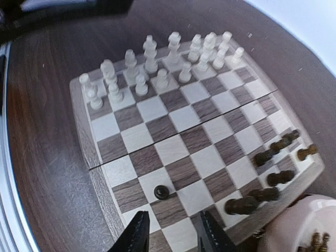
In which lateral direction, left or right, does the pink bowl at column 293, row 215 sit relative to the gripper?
Hmm, right.
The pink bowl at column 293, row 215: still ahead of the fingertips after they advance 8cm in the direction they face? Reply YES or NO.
NO.
